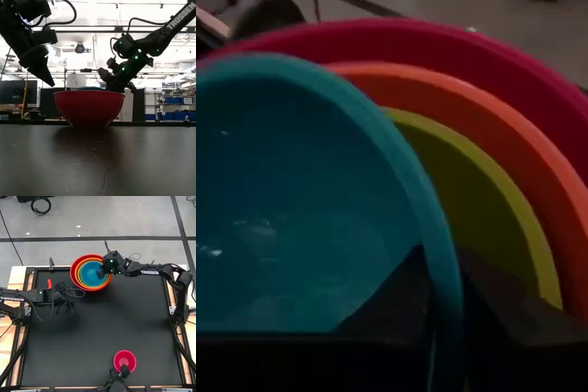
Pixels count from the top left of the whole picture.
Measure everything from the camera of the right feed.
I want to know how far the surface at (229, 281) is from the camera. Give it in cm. 14.8
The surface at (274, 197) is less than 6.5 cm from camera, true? no
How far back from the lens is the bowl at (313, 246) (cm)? 14.2
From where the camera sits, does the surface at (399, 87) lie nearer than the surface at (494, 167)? no
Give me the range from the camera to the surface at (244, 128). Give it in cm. 13.6
